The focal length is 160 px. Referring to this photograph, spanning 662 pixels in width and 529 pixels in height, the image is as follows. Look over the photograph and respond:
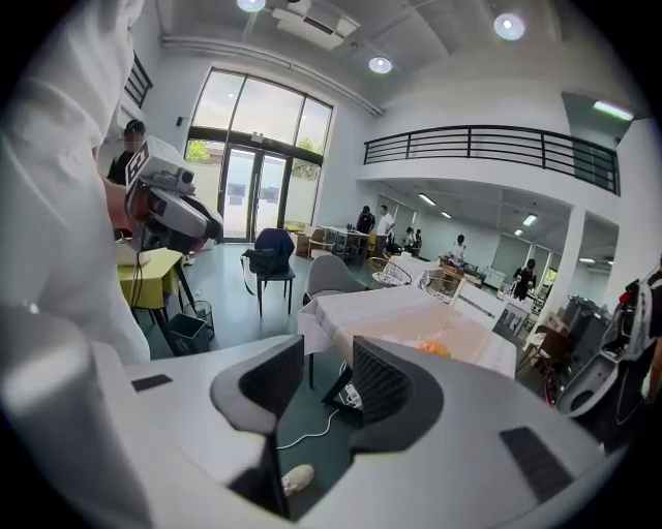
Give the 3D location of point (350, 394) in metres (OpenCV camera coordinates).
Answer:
(0.126, 0.860, 0.835)

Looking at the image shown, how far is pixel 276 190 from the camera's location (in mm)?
3798

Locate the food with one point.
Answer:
[434, 348]

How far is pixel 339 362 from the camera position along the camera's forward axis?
1.17 metres

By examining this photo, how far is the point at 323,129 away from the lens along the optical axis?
12.308 ft

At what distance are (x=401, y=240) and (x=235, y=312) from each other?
6.79 m

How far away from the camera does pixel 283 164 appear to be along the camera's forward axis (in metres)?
3.64

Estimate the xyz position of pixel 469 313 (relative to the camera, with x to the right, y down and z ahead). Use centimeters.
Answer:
(96.3, 35.8, 84.9)

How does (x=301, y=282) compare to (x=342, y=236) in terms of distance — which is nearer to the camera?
(x=301, y=282)

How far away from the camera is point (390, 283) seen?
1666 mm

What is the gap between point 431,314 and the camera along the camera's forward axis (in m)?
0.63

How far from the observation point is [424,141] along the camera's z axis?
2.84m

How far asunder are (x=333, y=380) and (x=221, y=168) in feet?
14.26

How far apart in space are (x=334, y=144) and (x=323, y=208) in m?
1.92

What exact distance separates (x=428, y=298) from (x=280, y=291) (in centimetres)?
176.3

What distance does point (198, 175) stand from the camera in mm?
2626

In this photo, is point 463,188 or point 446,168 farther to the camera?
point 463,188
